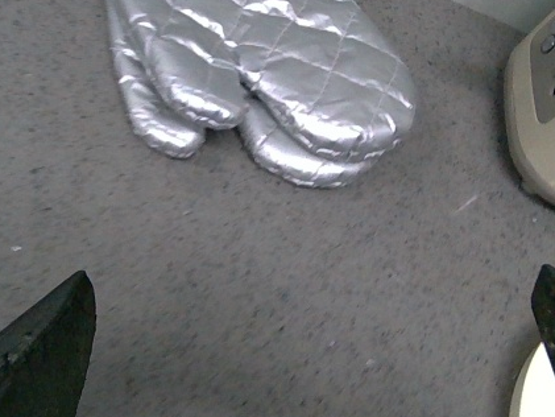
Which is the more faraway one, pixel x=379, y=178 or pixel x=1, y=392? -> Pixel x=379, y=178
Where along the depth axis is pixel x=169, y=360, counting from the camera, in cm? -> 24.7cm
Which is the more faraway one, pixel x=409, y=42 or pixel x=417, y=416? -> Pixel x=409, y=42
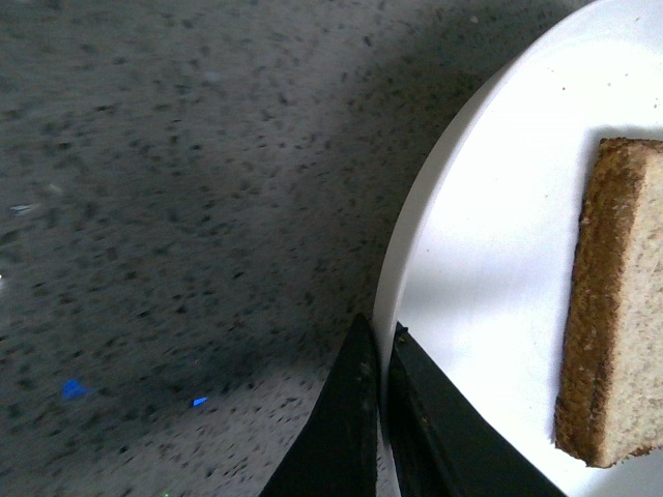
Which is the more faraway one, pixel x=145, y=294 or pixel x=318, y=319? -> Pixel x=318, y=319
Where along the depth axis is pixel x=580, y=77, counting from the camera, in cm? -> 12.1cm
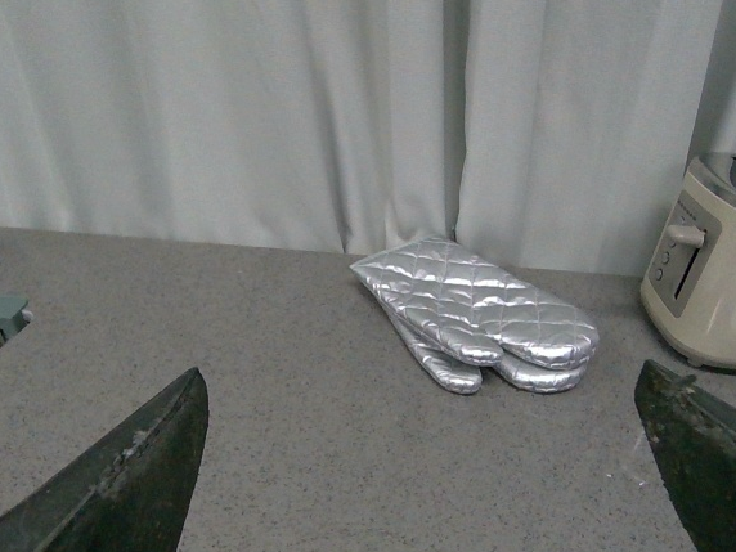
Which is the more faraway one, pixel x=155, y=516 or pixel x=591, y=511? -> Pixel x=591, y=511
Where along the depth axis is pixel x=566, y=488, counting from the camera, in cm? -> 40.2cm
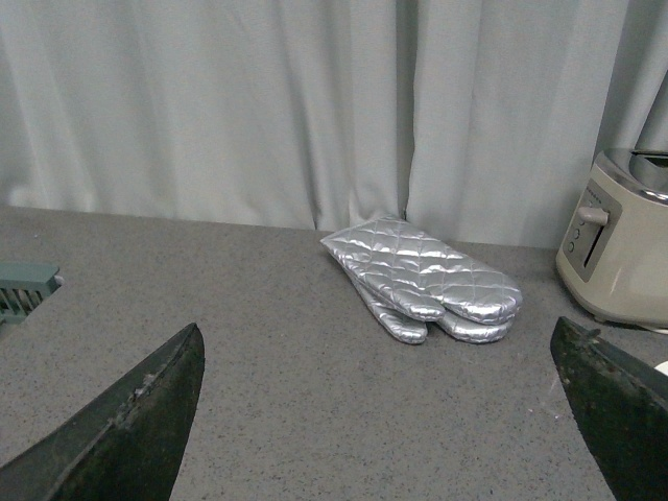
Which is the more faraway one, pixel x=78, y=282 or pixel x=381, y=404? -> Pixel x=78, y=282
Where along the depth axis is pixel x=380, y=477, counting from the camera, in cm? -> 35.5cm
